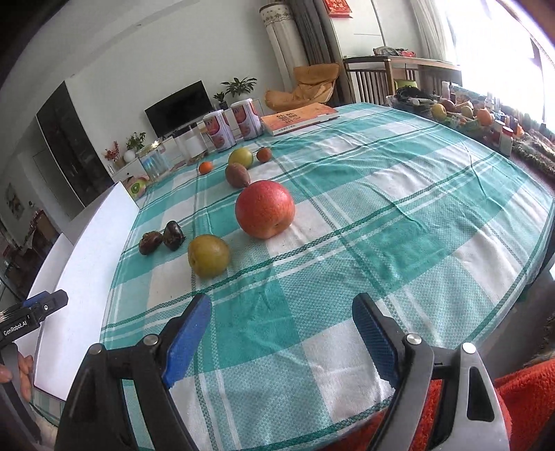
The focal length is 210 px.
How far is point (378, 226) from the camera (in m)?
0.222
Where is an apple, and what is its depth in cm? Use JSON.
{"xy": [264, 207], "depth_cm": 21.9}
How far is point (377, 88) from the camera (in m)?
1.607
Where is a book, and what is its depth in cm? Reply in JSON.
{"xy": [293, 119], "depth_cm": 53.9}
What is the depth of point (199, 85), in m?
2.132
